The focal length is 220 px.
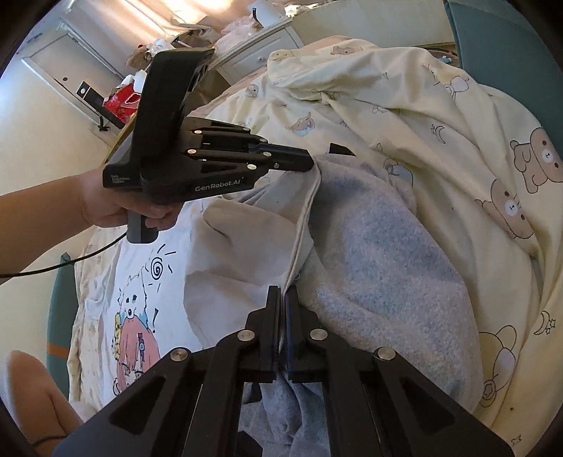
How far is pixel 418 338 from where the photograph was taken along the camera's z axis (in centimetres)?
8.9

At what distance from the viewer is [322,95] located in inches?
11.59

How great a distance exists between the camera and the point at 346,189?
14.8 cm

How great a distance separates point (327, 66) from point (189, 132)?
0.251 meters

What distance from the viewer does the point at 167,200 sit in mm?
126

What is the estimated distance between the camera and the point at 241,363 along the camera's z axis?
0.069 meters

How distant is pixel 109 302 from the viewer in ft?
1.737

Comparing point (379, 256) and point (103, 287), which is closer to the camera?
point (379, 256)

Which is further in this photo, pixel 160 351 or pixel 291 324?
pixel 160 351

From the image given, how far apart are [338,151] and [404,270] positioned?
0.146 meters

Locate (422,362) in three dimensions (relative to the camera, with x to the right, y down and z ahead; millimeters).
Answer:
(78, 68, 79)

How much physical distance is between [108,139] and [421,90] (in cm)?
161.4

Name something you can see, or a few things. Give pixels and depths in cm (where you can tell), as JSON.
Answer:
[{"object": "cartoon-print T-shirt", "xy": [141, 316], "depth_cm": 37.9}, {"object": "yellow bear-print duvet", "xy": [457, 148]}]

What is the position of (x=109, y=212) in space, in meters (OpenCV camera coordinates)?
(-0.157, -0.020, 0.160)

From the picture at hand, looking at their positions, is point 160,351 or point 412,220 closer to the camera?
point 412,220

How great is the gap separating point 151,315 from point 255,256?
344 mm

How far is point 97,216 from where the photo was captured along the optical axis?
0.157m

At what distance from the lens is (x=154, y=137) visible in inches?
4.51
